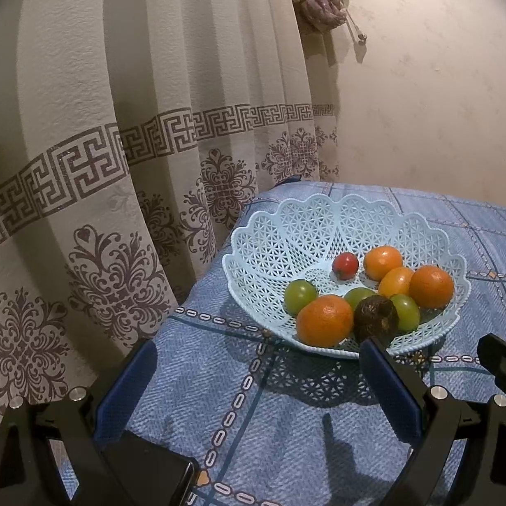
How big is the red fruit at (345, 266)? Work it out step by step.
Real size ≈ 2.7 cm
Opposite edges: (345, 252), (345, 279)
Apparent size = 279 − 252 = 27 px
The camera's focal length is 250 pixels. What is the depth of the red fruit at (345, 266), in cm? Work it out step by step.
Distance = focal length × real size ÷ apparent size = 250 × 2.7 ÷ 27 = 25.0 cm
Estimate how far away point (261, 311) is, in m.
0.197
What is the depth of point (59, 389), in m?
0.192
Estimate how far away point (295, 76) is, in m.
0.544
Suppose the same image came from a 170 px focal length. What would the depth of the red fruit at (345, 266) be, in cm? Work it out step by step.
Distance = focal length × real size ÷ apparent size = 170 × 2.7 ÷ 27 = 17.0 cm
